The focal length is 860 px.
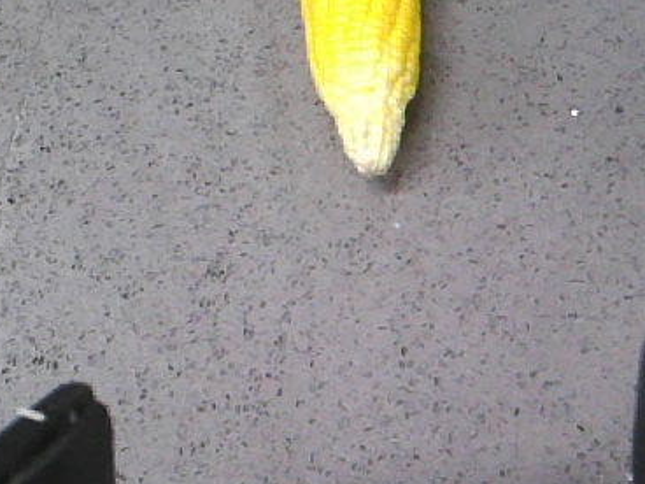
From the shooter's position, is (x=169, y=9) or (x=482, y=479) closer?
(x=482, y=479)

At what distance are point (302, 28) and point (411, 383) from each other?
161mm

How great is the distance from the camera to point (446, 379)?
28.4cm

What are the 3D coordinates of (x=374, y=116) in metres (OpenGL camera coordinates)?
(0.018, 0.044, -0.298)

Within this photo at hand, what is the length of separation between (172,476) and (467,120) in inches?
6.68

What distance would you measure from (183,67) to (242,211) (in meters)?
0.075

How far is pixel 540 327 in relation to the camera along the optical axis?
29.2cm

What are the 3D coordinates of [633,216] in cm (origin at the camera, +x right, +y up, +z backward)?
(11.3, 0.9, -31.0)

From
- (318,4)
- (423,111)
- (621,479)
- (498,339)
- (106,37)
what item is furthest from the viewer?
(106,37)

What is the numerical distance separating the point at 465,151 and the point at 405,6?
0.059 m

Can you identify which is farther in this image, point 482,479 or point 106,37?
point 106,37

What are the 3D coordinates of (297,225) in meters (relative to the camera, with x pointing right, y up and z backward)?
(-0.009, 0.006, -0.316)

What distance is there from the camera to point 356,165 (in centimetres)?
30.0

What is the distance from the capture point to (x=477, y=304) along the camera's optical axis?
29.7cm

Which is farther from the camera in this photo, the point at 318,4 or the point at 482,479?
the point at 318,4

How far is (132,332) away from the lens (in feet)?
0.978

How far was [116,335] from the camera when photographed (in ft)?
0.976

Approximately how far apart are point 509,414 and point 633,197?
9.8cm

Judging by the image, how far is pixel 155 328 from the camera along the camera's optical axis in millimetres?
298

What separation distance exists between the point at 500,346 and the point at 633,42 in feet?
0.492

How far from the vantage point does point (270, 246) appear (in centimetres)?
31.2

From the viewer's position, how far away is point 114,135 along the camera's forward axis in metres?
0.339

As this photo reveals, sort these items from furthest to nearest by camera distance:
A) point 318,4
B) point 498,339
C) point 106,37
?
point 106,37 → point 318,4 → point 498,339
